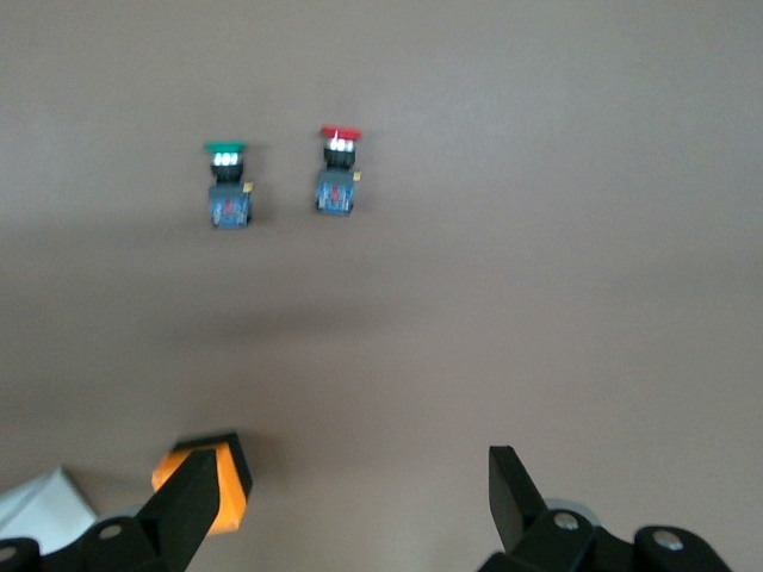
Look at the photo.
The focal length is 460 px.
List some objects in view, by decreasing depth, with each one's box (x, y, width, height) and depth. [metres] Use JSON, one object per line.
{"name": "small blue toy figure", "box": [205, 141, 48, 88], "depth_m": 0.433}
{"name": "small blue toy figure", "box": [315, 125, 46, 91], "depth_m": 0.432}

